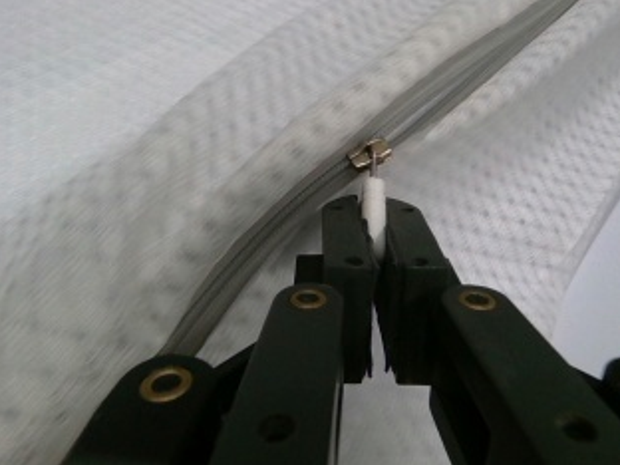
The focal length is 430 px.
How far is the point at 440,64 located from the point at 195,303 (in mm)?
95

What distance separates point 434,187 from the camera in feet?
0.46

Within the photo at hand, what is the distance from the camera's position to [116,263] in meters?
0.11

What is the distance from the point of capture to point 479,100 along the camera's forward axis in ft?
0.47

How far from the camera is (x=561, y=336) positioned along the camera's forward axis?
0.15m

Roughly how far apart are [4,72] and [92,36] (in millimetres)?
34

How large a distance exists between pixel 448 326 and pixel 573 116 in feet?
0.48

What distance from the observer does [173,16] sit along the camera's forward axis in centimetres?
18.7

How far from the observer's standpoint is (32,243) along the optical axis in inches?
4.49

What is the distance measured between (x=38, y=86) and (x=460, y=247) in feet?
0.51

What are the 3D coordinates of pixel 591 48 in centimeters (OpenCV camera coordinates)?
(11.9, -7.8, 17.3)

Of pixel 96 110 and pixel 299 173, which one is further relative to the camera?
pixel 96 110

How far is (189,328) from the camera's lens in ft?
0.36

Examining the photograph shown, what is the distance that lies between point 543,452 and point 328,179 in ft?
0.28

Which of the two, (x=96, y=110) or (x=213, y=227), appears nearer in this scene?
(x=213, y=227)

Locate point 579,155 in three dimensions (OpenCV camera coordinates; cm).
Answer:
(11.0, -3.1, 16.8)

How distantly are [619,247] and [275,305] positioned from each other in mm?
179

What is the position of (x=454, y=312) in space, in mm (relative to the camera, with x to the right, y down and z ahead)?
(24, 13, 69)

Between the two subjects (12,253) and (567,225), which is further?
(567,225)

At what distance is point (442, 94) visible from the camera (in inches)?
5.13

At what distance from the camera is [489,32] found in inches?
5.38
